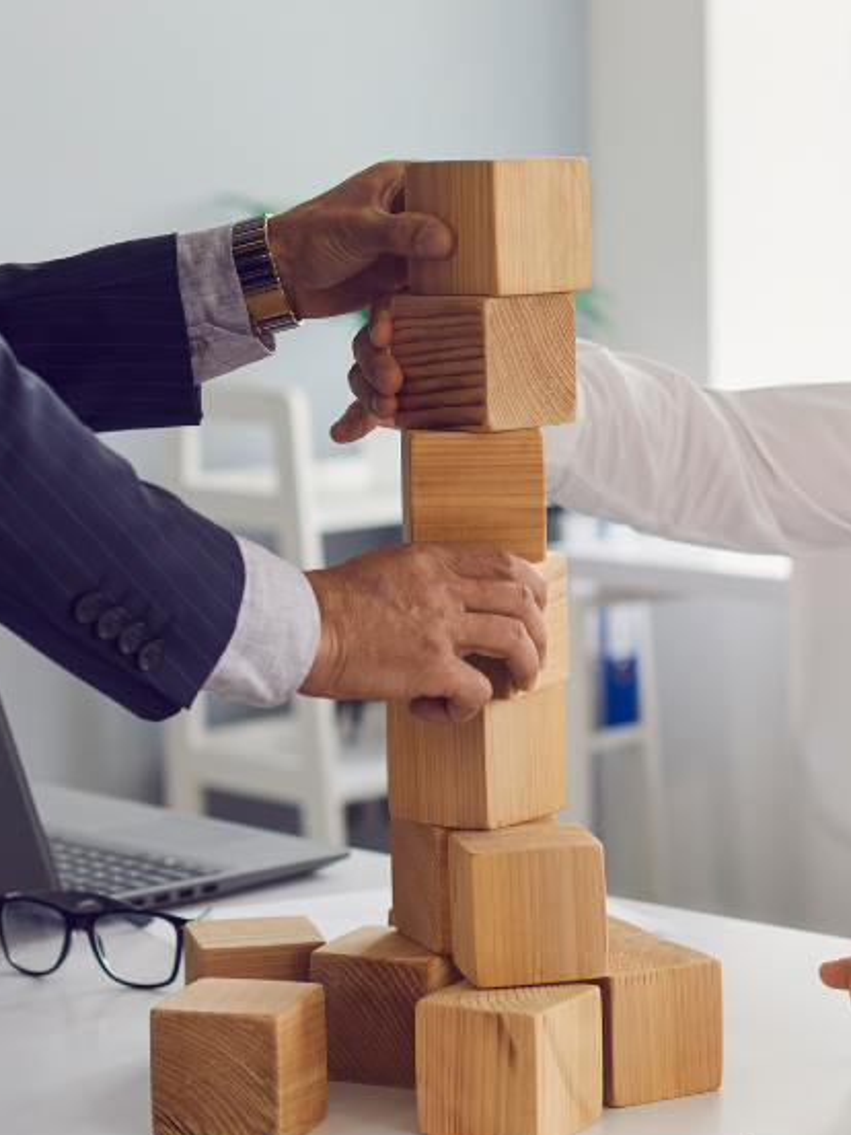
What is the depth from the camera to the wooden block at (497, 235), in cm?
99.5
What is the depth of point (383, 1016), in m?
1.002
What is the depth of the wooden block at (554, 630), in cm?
102.7
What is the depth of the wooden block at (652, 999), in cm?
96.2
